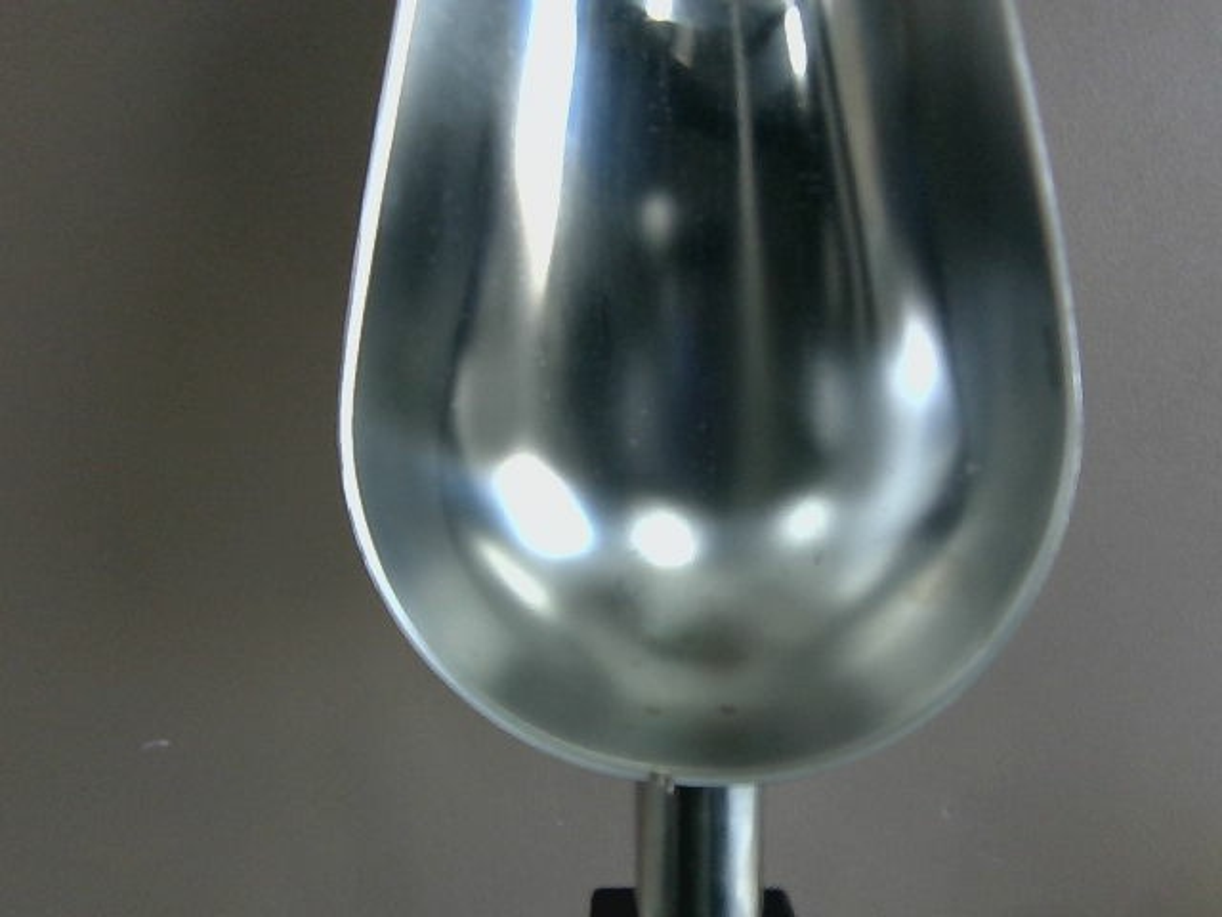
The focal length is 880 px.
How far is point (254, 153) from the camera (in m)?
0.166
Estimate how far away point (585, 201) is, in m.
0.139
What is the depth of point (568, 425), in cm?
13.7
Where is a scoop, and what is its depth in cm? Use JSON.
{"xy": [711, 438], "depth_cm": 13.9}
